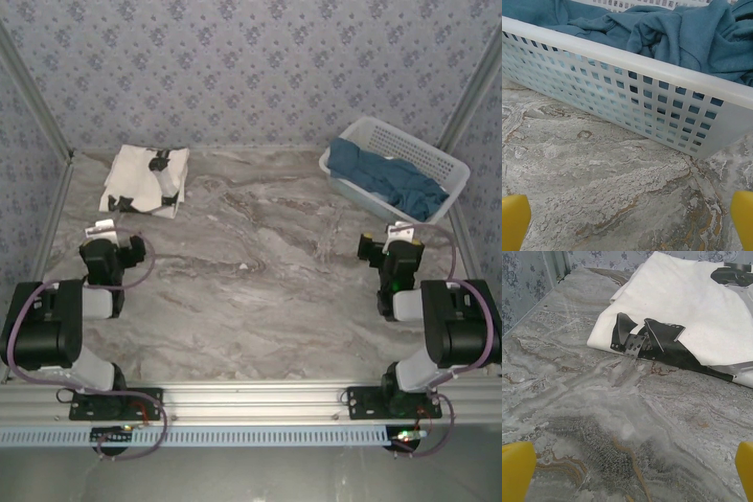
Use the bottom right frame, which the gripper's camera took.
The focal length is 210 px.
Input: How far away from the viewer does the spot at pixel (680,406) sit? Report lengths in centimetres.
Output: 18.9 cm
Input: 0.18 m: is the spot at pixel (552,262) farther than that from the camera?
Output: yes
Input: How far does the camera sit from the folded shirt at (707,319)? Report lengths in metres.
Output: 0.218 m
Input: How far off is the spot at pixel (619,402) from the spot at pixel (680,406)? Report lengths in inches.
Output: 2.2 in
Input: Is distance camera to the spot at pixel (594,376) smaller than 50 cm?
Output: yes
